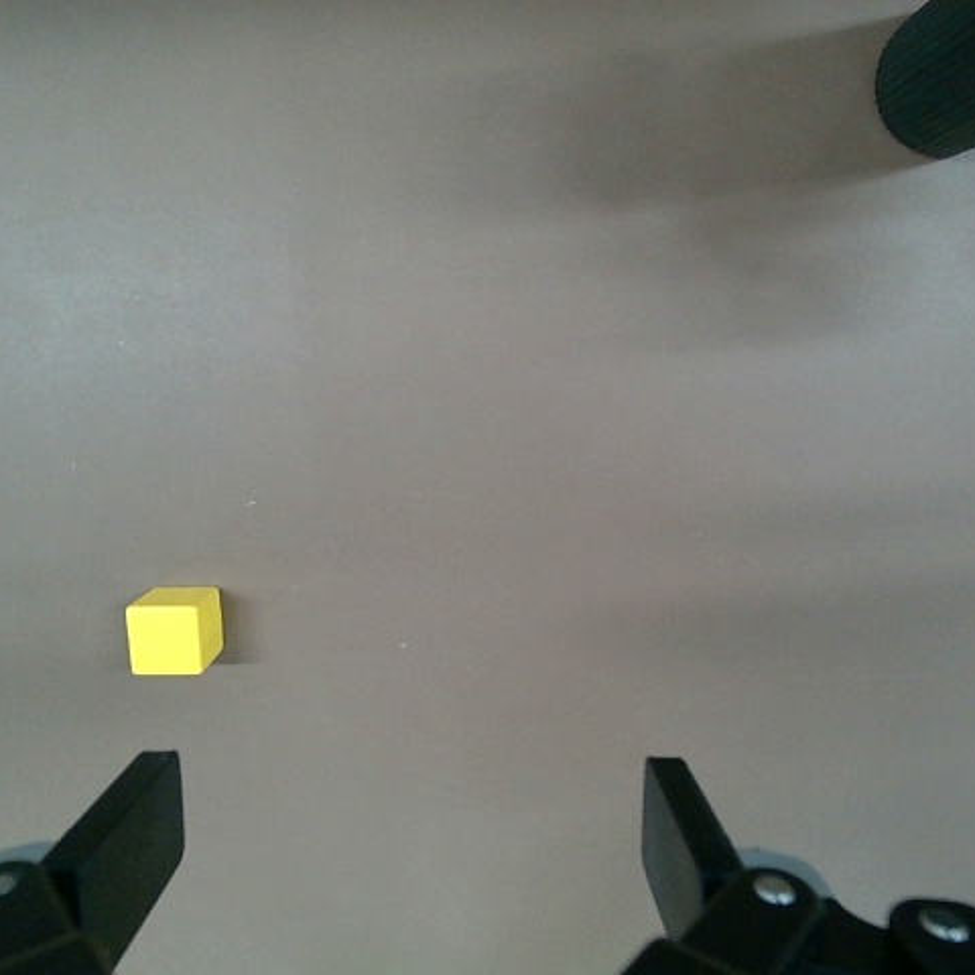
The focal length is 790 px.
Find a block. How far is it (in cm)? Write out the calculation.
Pixel: (175, 620)
Edges: (128, 631), (222, 631)
Size in pixels = 222 − 128 = 94 px
True size ≈ 6.3 cm
Depth = focal length × true size ÷ size in pixels = 790 × 6.3 ÷ 94 = 52.9 cm
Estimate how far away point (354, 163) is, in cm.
53.0
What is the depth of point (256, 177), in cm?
53.2
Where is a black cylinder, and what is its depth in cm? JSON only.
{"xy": [969, 70], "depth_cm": 41.5}
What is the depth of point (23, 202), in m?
0.54
